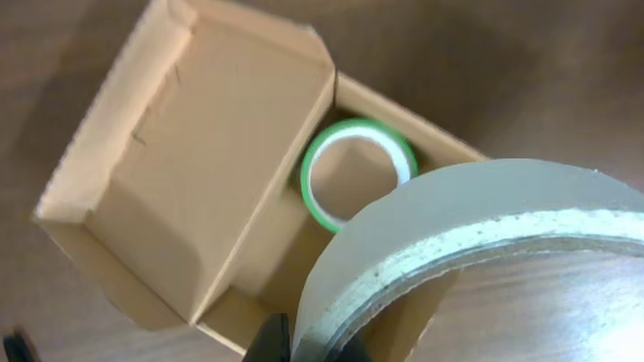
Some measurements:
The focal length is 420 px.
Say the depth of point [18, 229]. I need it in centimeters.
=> 36.8 centimeters
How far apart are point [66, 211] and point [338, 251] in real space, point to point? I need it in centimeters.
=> 29.0 centimeters
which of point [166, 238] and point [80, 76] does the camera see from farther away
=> point [80, 76]
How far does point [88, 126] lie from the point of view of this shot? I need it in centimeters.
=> 29.4 centimeters
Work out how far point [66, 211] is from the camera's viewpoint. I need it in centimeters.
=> 30.5 centimeters
